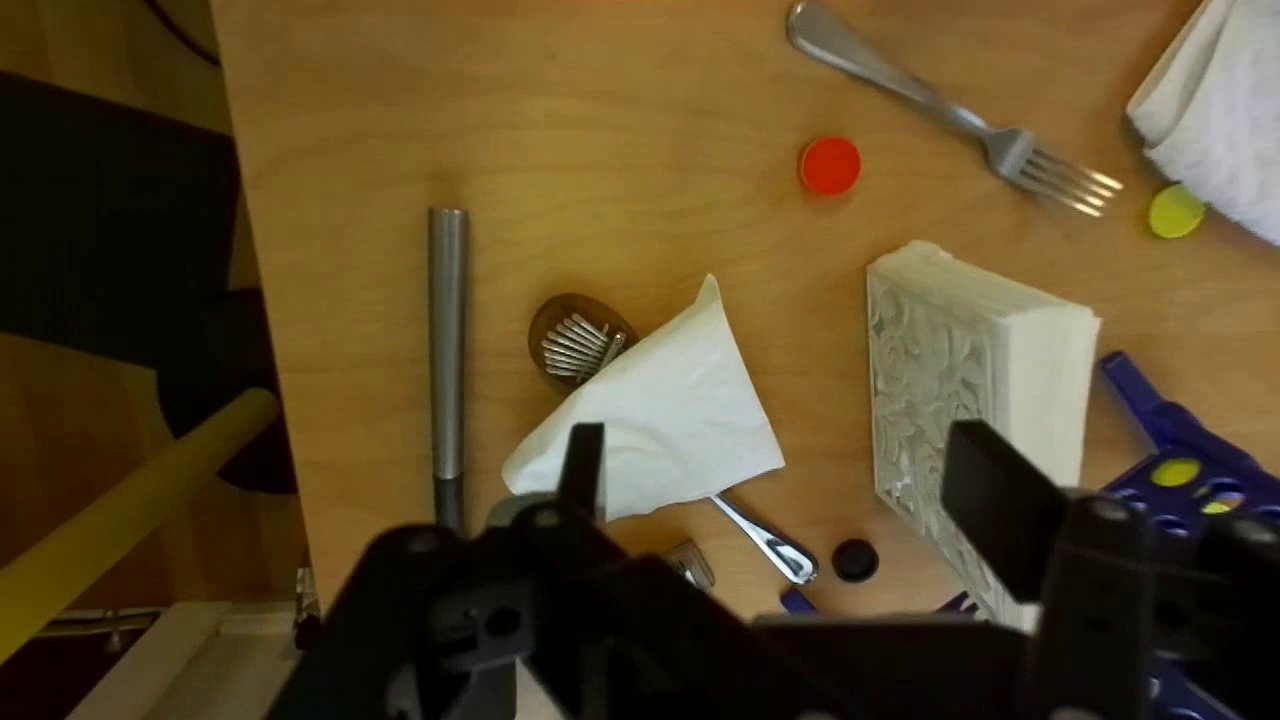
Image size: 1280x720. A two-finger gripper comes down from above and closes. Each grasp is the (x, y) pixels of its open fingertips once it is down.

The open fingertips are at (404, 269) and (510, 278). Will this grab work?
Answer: No

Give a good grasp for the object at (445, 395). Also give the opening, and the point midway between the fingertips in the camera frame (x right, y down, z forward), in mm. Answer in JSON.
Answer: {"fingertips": [[420, 362], [485, 366]], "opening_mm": 39, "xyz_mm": [-115, 0, 444]}

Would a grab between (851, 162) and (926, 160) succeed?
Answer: No

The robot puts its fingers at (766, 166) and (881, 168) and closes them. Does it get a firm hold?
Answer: Yes

